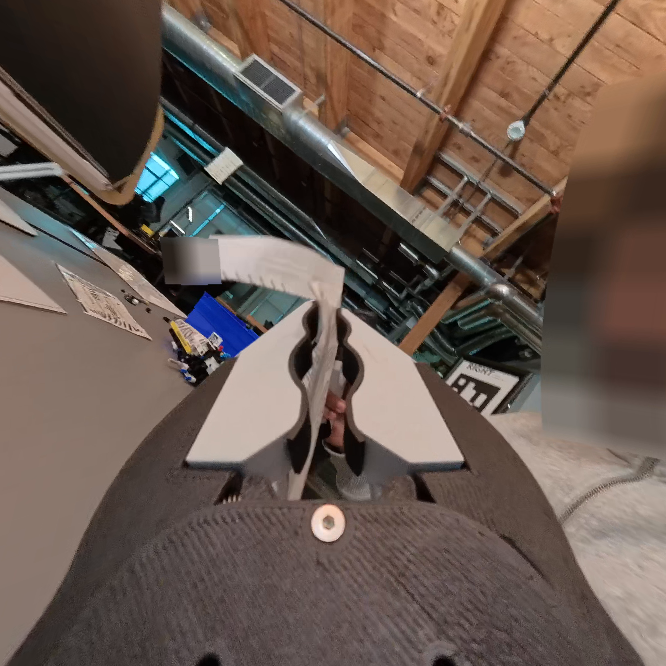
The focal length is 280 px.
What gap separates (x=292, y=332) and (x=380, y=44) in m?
3.636

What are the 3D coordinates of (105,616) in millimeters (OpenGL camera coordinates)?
(-33, -41, -40)

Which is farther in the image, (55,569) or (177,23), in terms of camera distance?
(177,23)

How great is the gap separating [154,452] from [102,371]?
0.278 meters

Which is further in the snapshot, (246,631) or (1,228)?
(1,228)

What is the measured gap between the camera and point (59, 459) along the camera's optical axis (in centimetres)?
16.3

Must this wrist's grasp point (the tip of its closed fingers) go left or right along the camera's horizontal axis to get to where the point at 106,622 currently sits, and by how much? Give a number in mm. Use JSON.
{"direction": "left", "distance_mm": 32}

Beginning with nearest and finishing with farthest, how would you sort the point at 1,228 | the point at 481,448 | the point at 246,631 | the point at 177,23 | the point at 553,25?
1. the point at 246,631
2. the point at 481,448
3. the point at 1,228
4. the point at 553,25
5. the point at 177,23

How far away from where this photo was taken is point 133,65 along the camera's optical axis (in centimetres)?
47.8

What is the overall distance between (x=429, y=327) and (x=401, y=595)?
3366mm

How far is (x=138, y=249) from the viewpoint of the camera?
2.322 m

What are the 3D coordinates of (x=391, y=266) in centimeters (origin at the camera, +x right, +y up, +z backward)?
(103.9, 117.4, -496.6)

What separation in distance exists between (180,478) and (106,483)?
167 mm

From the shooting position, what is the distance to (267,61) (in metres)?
3.549

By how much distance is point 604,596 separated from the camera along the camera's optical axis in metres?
0.167

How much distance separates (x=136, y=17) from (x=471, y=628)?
82.2 centimetres

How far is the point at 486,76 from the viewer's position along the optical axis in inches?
87.30

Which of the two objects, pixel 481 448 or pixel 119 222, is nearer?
pixel 481 448

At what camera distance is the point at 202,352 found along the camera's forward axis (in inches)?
17.30

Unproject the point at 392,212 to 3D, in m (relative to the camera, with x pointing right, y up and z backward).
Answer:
(0.622, 1.268, -2.938)

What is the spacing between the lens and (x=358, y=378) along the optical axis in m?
0.094

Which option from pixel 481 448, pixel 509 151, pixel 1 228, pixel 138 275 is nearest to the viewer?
pixel 481 448

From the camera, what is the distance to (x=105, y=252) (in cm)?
76.2

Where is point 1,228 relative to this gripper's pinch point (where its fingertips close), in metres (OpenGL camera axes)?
(-0.457, 0.129, -0.233)

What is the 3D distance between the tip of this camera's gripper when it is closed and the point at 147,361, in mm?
332

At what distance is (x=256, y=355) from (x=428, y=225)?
3.151 m

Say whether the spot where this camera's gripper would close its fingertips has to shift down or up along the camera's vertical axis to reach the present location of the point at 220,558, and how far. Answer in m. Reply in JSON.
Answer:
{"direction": "down", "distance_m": 0.051}
